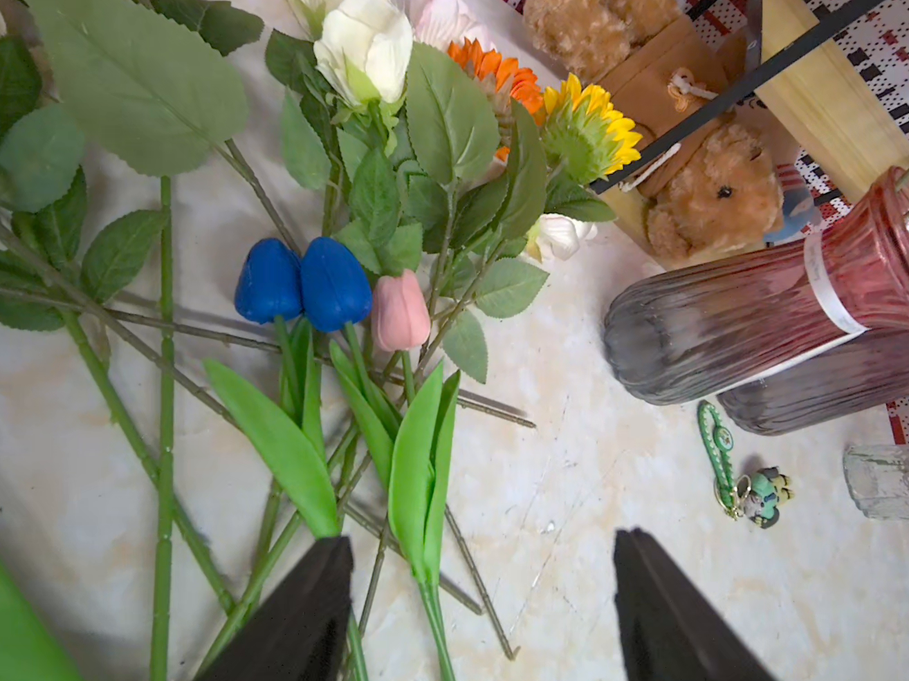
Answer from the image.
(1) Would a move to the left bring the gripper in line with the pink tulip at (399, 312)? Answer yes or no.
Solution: Yes.
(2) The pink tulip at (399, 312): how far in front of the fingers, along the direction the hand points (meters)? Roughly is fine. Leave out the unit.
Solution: 0.17
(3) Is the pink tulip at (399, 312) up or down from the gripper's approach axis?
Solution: down
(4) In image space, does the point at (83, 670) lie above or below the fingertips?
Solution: Below.
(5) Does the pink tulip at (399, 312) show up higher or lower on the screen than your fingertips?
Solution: Higher.
